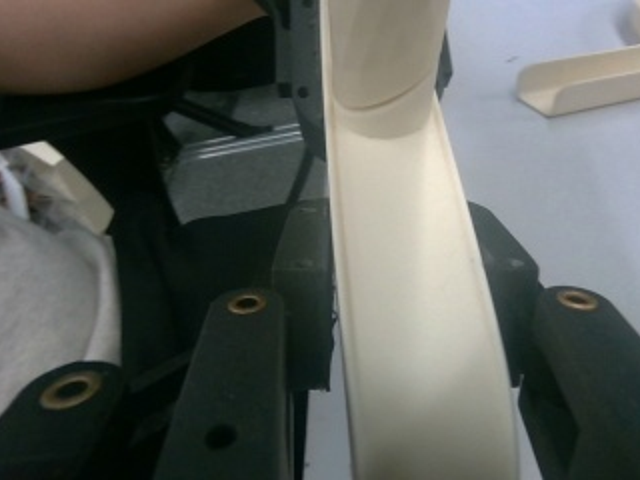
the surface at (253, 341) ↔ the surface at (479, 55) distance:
0.306 metres
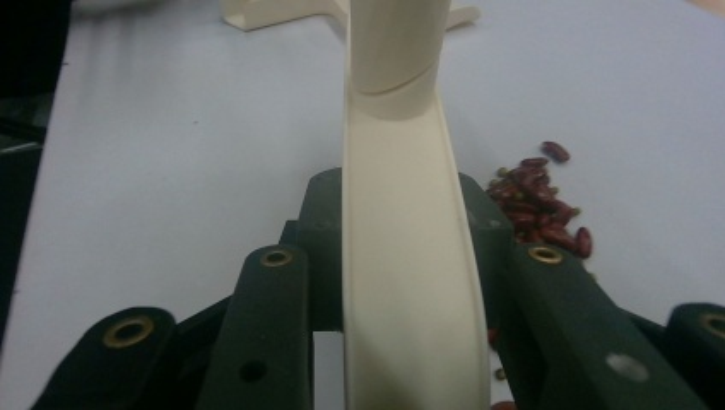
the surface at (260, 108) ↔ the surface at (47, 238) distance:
0.133 metres
